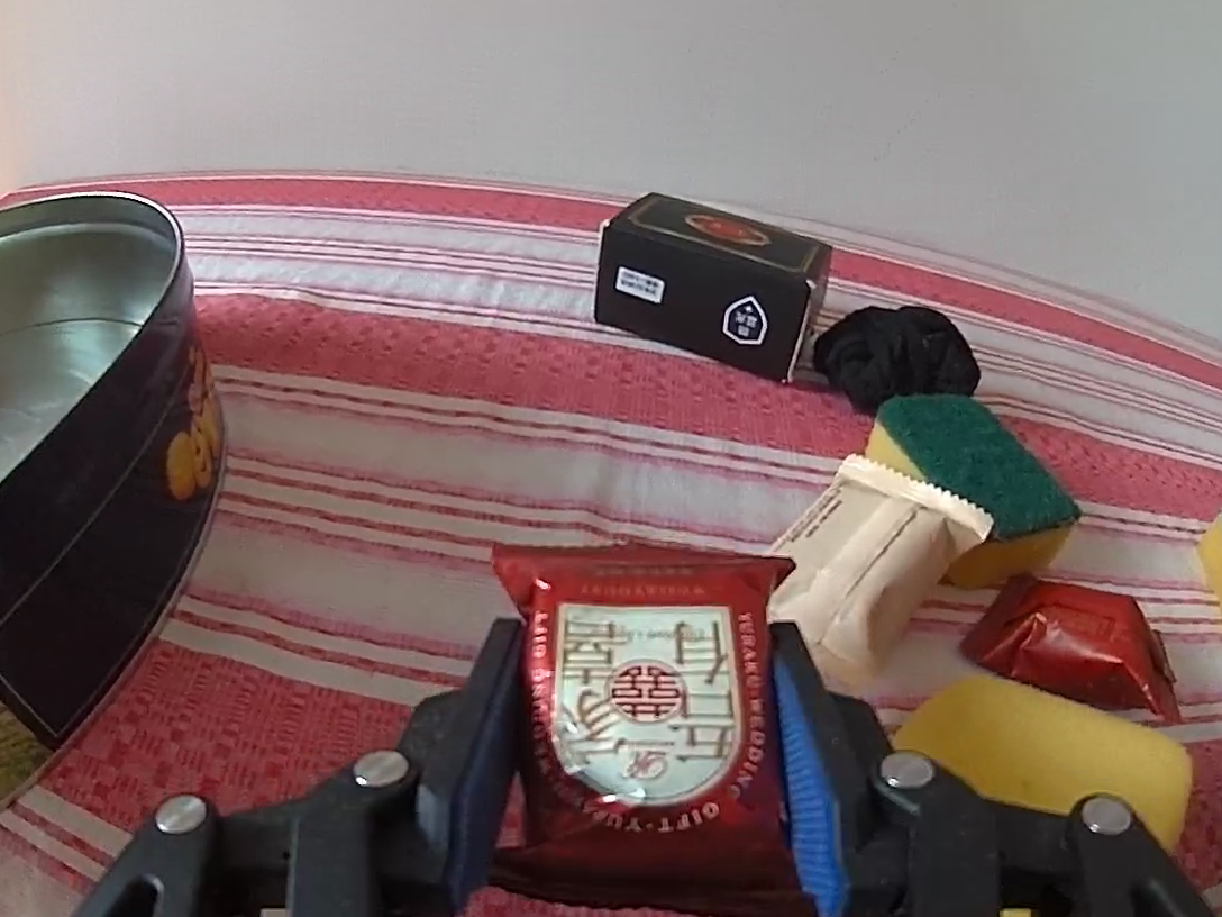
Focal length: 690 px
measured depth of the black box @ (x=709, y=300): 261 mm.
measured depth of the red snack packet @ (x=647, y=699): 99 mm.
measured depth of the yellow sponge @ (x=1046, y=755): 117 mm.
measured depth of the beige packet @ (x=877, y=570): 169 mm.
